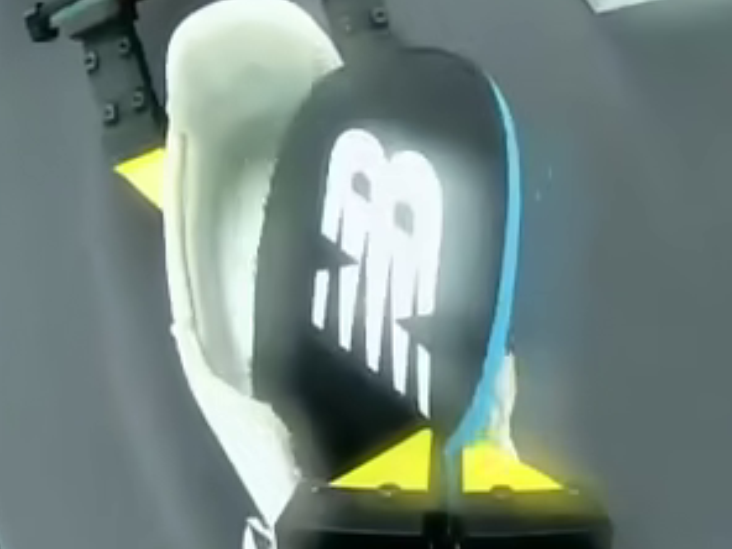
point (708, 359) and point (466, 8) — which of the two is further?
point (466, 8)

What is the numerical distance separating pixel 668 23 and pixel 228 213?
10.91 inches

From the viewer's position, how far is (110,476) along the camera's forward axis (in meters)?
0.208

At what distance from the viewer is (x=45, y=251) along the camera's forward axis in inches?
9.14

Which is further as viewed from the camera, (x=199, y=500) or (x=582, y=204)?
(x=582, y=204)

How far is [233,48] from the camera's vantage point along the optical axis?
12.5cm

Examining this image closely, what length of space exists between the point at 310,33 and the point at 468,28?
5.98 inches

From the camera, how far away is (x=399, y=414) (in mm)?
106

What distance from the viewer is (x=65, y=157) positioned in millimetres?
243

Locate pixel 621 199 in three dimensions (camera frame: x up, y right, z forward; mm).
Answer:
(36, 122, 227)

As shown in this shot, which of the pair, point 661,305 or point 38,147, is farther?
point 38,147

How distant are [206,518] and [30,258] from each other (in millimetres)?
154

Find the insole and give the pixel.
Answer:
(384, 263)

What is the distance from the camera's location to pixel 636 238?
0.222 metres

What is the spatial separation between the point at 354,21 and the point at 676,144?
179 mm

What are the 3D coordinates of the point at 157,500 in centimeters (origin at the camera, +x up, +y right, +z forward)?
(-10.0, -9.6, 20.6)

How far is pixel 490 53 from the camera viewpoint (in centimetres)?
24.5

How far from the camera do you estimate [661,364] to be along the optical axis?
8.24 inches
